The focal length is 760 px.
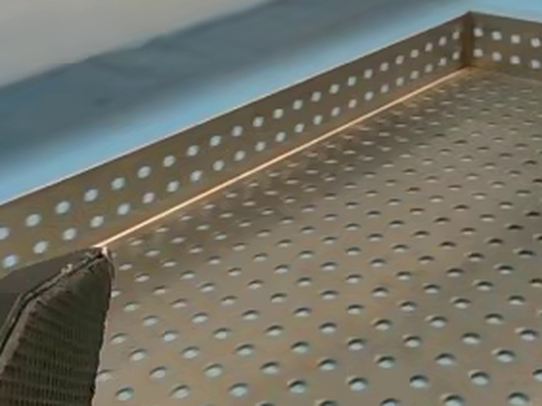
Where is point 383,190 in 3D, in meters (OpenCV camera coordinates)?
(0.058, -0.006, 0.382)

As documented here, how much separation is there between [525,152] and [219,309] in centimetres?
19.3

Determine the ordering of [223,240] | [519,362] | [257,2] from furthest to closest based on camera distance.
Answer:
[257,2]
[223,240]
[519,362]

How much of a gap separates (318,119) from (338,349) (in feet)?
0.630

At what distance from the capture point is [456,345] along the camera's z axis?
0.275 metres

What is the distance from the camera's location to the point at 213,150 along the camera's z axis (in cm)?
39.7

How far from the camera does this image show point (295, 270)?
1.082 feet

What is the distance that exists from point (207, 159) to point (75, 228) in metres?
0.079

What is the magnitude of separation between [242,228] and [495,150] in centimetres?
14.6

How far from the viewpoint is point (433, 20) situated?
2.075 feet

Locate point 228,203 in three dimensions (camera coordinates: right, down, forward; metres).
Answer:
(-0.021, 0.001, 0.391)

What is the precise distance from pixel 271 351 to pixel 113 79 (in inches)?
14.38

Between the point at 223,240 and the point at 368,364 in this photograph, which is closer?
the point at 368,364

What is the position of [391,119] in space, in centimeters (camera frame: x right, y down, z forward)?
(7.5, -5.1, 46.2)

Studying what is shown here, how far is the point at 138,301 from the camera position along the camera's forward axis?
32.3 centimetres

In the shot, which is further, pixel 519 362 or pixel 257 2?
pixel 257 2

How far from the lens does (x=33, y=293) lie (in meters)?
0.084

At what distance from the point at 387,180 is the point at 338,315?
0.113 m

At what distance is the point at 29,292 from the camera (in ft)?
0.277

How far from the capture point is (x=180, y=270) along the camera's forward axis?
1.114 feet

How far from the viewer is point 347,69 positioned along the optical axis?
1.478ft

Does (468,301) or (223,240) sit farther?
(223,240)

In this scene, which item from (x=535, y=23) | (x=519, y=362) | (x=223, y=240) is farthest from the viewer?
(x=535, y=23)
